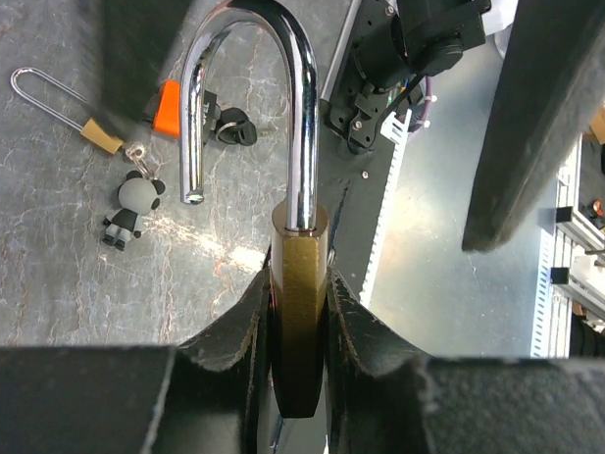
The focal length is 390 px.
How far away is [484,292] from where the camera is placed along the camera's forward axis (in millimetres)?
528

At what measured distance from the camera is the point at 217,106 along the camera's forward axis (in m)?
0.324

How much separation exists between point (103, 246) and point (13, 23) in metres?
0.165

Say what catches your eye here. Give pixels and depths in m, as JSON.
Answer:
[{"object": "small lock", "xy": [59, 99], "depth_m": 0.274}, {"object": "black-headed key", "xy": [231, 127], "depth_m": 0.317}, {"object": "panda keychain", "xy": [130, 209], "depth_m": 0.278}, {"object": "shackle", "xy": [297, 108], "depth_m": 0.094}, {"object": "padlock", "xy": [299, 325], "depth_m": 0.097}]

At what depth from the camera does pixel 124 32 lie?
0.304 metres

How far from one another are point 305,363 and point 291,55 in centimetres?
7.7

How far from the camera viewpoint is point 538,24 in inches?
3.04

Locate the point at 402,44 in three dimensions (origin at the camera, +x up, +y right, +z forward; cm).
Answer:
(18.5, 10.2, 38.7)

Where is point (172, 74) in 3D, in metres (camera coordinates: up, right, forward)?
(0.129, -0.110, 0.321)

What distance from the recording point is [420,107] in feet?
1.605

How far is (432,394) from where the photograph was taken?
0.103ft

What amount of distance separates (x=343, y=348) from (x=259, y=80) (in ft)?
1.116

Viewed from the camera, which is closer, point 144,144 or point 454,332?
point 144,144

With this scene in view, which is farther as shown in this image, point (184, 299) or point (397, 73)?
point (397, 73)

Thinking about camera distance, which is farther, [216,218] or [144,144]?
[216,218]

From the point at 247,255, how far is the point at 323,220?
0.248 meters

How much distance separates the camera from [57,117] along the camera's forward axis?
0.881ft

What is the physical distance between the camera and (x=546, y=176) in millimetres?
67
